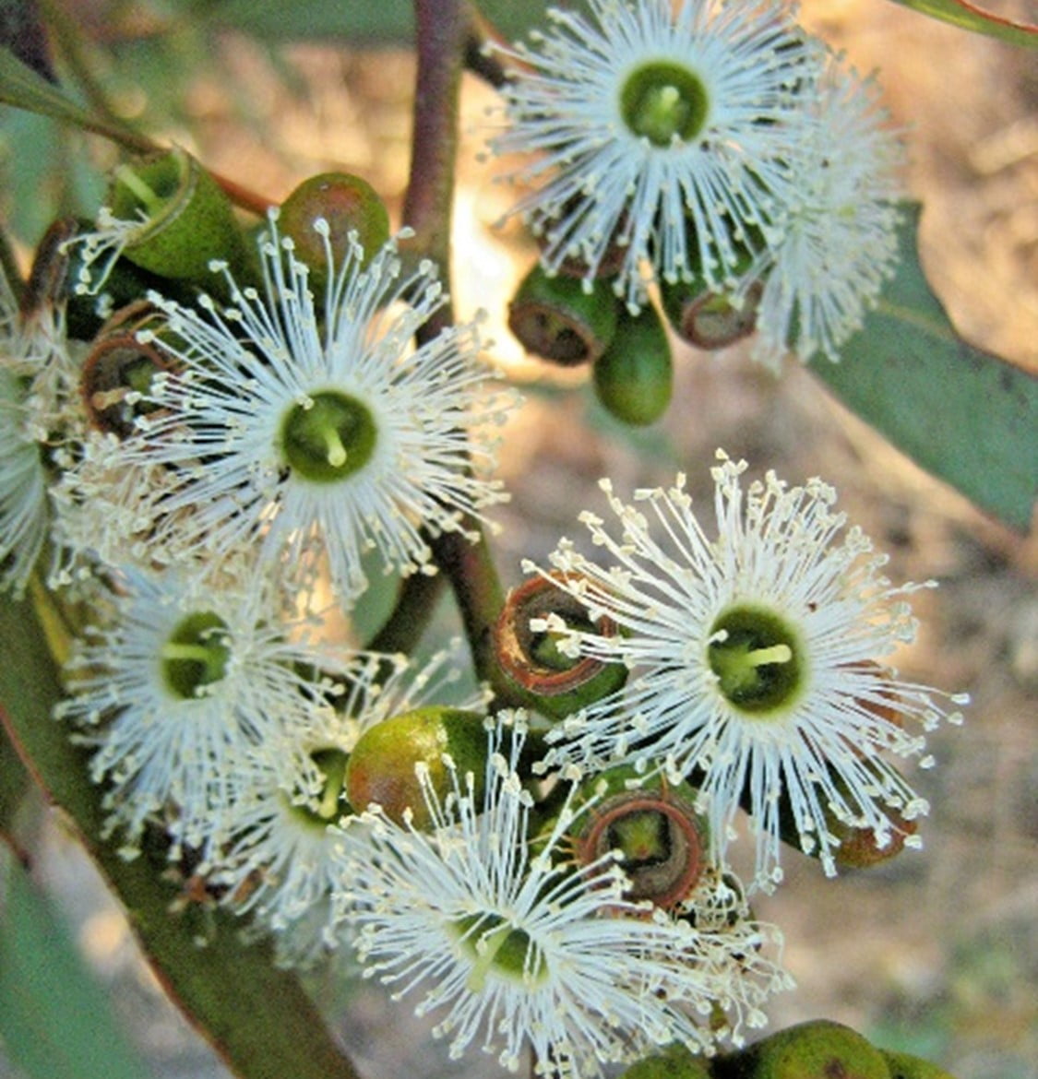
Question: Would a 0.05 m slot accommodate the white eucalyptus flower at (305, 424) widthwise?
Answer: Yes.

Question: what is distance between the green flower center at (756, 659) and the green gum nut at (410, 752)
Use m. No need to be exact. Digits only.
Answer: 0.02

